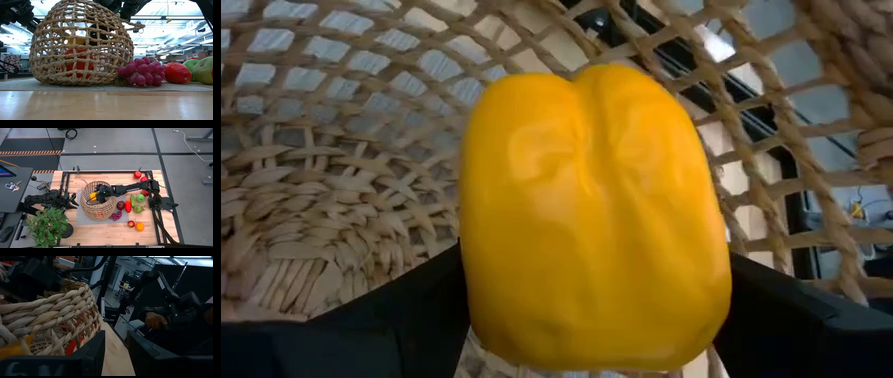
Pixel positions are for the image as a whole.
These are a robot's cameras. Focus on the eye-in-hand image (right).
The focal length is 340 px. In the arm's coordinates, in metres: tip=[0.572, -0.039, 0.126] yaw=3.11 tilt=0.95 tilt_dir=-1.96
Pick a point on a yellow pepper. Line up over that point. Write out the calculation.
Yellow pepper: at (595, 200)
Spot straight below the gripper: (588, 248)
Offset right in the image ≈ -0.019 m, after correcting for the viewing angle (in raw pixels, the point is right of the landing spot)
Offset up in the image ≈ -0.003 m
Image right, in the arm's axes = (cos(yaw), sin(yaw)) = (cos(3.11), sin(3.11)) = (-1.000, 0.032)
Image up, in the arm's axes = (-sin(yaw), cos(yaw)) = (-0.032, -1.000)
Move = offset right × image right + offset up × image up = -0.019 × (-1.000, 0.032) + (-0.003) × (-0.032, -1.000) = (0.019, 0.002) m
Target = tip + move = (0.572, -0.039) + (0.019, 0.002) = (0.591, -0.037) m
Distance to move = √(0.019² + 0.002²) = 0.019 m
Lined up before the move (within 0.02 m)? 0.019 < 0.02, so yes
